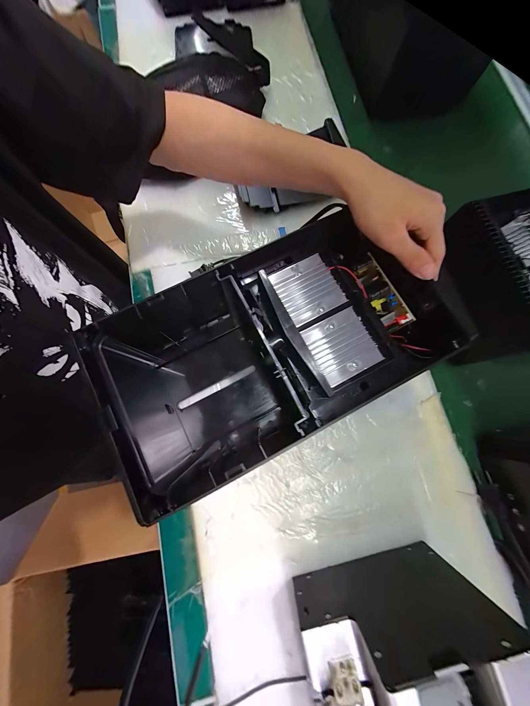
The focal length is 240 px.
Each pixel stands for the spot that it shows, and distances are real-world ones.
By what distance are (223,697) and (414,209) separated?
22.38 inches

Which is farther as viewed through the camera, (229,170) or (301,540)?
(301,540)

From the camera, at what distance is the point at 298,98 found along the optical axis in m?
0.466

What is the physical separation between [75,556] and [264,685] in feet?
1.821

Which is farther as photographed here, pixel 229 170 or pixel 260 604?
pixel 260 604

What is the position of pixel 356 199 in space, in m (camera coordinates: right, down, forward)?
(0.088, -0.148, 0.229)

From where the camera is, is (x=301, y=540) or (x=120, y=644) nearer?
(x=301, y=540)

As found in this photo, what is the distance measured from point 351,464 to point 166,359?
1.020 ft

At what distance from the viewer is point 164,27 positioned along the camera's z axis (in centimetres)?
50.9

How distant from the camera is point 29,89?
182mm

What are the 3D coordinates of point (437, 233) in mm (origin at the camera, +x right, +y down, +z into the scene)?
(160, -111, 220)

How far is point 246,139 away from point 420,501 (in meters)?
0.481

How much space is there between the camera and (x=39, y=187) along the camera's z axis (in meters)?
0.227

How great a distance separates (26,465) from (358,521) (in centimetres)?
38.3

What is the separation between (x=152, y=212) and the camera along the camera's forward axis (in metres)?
0.409

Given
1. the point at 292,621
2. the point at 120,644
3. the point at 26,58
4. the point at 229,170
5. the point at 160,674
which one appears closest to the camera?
the point at 26,58

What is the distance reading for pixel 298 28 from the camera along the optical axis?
0.518 m

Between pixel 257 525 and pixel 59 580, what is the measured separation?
75.2 cm

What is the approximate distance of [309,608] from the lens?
0.256 meters

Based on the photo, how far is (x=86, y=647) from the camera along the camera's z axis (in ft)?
2.169

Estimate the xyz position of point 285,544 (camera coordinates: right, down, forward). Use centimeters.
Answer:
(2.8, 25.3, 31.4)

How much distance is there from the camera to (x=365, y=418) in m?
0.344

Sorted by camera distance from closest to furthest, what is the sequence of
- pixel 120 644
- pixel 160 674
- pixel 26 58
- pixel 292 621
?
pixel 26 58
pixel 292 621
pixel 160 674
pixel 120 644
